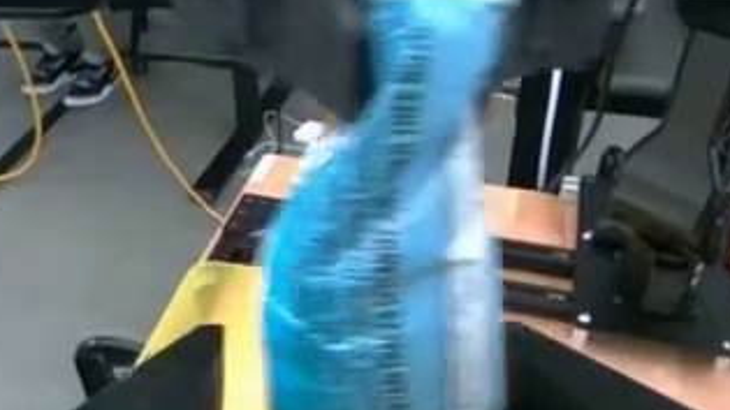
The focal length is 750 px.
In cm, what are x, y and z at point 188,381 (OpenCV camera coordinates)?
(-1.9, 1.9, 8.0)

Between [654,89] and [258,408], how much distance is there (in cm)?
56.4

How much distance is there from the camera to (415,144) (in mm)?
82

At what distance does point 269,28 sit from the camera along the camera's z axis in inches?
5.43

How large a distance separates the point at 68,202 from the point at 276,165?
4.993ft

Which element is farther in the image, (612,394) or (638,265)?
(638,265)

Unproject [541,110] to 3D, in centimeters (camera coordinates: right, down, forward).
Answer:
(20.7, -11.3, 93.7)

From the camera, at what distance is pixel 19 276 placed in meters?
1.877

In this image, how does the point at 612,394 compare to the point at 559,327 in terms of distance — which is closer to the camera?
the point at 612,394

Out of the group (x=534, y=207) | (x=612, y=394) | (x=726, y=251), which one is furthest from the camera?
(x=534, y=207)

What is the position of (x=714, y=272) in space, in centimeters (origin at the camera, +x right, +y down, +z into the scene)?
(28.5, 5.6, 65.5)

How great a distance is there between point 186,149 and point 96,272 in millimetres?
592

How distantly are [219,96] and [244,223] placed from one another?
198.4 cm

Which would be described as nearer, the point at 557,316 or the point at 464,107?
the point at 464,107

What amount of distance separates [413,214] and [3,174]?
243.6 centimetres

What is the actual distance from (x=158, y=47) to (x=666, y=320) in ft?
8.461

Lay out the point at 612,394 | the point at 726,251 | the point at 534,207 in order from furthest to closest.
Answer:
the point at 534,207 → the point at 726,251 → the point at 612,394

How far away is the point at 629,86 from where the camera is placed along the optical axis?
87.2 cm

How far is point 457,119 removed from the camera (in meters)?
0.084

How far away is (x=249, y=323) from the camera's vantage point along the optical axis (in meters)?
0.645

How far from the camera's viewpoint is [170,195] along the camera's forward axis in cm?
215.7

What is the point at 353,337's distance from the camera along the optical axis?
0.287 ft

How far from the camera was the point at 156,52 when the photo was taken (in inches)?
112.75
